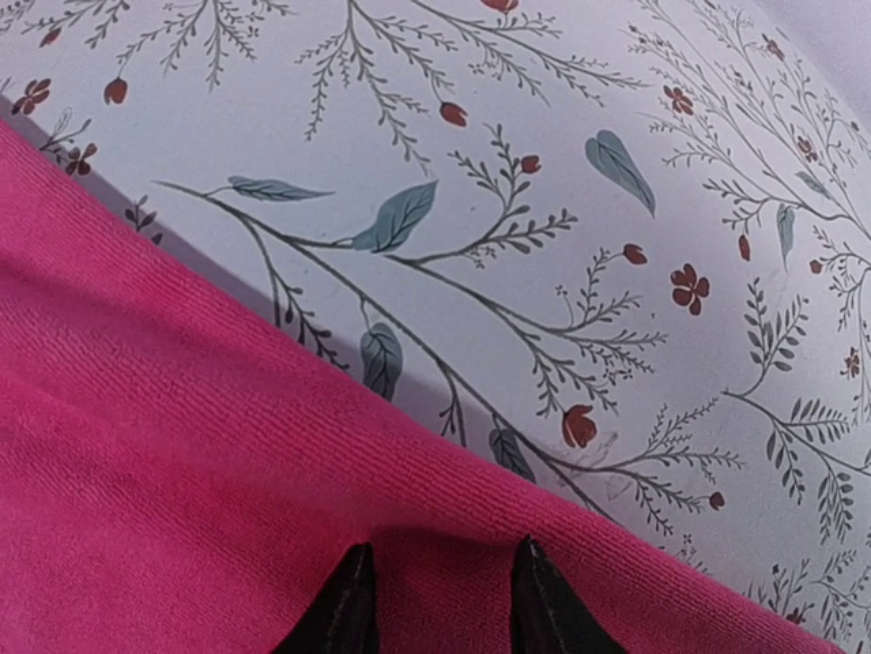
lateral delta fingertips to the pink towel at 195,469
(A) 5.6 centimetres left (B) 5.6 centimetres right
A
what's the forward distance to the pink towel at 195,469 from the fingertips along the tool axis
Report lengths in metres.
0.007 metres.
